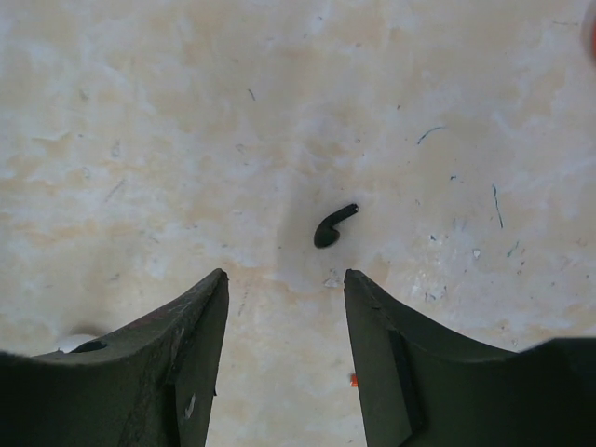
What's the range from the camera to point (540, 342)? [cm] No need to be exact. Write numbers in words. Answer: Twenty-one centimetres
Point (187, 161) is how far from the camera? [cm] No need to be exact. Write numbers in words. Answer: Twenty-two centimetres
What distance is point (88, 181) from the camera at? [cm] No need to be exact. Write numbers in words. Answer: Twenty-three centimetres
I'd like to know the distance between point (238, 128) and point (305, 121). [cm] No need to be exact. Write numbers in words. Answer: Four centimetres
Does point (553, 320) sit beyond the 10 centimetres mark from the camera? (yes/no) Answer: Yes
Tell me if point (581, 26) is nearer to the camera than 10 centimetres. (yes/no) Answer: No
